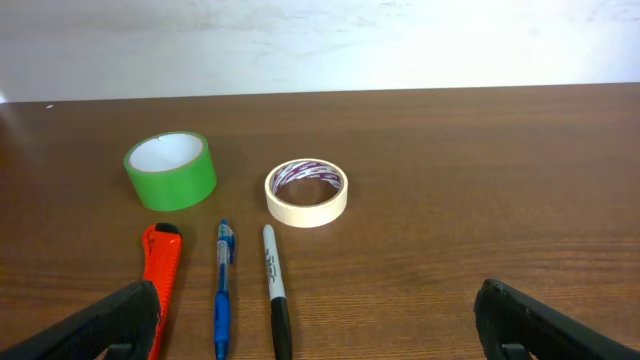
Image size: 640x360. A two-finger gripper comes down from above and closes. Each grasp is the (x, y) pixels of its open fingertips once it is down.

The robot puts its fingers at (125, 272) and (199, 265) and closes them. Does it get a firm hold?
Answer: Yes

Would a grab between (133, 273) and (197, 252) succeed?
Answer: Yes

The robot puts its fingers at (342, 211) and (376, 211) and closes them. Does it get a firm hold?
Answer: No

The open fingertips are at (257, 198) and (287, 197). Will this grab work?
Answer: Yes

